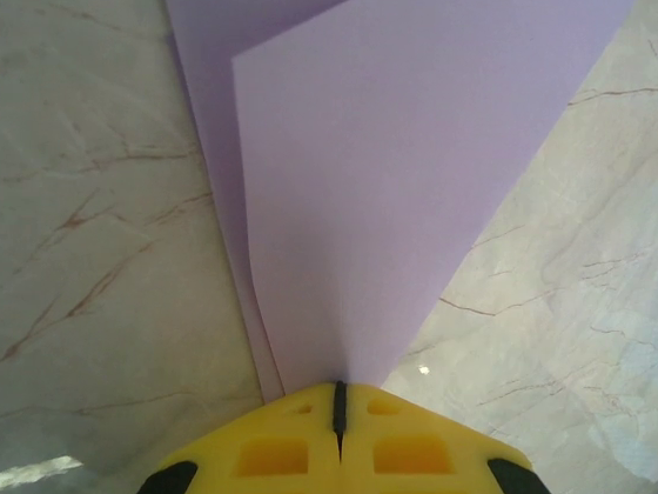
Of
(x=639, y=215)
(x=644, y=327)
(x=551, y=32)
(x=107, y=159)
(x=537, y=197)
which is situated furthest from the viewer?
(x=644, y=327)

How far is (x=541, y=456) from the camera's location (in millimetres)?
175

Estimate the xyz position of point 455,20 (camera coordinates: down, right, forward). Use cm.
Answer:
(-3.5, 1.9, 7.0)

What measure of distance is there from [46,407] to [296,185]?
0.046 meters

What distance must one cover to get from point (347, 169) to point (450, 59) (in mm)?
24

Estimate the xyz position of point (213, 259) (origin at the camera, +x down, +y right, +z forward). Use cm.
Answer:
(0.2, -1.7, 6.7)

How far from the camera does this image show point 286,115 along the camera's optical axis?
0.062 metres

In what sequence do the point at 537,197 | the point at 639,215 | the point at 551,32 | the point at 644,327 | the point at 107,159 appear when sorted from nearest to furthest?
the point at 107,159
the point at 551,32
the point at 537,197
the point at 639,215
the point at 644,327

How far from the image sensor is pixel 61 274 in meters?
0.057

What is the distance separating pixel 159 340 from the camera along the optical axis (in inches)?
2.66

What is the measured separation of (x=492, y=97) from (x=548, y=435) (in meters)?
0.142

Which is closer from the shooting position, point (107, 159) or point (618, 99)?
point (107, 159)

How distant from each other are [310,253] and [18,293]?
0.039 meters

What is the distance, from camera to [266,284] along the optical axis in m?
0.072

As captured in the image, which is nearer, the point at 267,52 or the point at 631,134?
the point at 267,52

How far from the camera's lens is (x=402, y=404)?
0.262ft

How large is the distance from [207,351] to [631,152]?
0.113m

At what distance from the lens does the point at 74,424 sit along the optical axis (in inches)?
2.61

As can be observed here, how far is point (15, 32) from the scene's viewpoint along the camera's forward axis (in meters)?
0.045

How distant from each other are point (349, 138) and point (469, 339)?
0.217ft

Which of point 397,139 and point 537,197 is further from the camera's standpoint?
point 537,197

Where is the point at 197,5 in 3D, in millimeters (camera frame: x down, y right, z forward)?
(-27, -15, 51)

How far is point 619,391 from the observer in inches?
7.63
